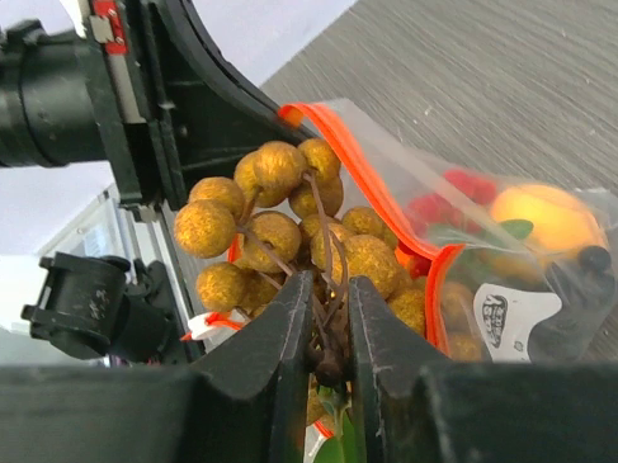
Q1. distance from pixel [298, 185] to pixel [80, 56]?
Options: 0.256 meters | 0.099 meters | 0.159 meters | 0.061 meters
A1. 0.099 meters

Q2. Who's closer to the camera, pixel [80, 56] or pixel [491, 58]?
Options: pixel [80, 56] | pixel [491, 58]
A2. pixel [80, 56]

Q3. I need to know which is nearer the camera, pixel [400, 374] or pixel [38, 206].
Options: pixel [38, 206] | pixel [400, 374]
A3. pixel [400, 374]

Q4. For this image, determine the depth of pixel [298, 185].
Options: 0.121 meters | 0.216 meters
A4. 0.216 meters

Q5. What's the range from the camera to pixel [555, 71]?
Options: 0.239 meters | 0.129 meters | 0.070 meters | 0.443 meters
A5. 0.443 meters

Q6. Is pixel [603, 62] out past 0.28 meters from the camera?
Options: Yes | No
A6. Yes

